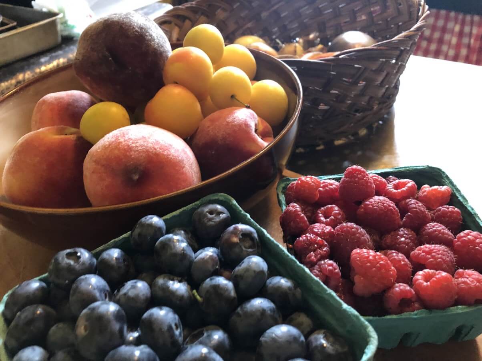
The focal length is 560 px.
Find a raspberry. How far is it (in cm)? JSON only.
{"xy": [348, 243], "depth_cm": 25.0}
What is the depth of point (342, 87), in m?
0.327
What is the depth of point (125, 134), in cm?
26.4
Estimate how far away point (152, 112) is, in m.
0.292
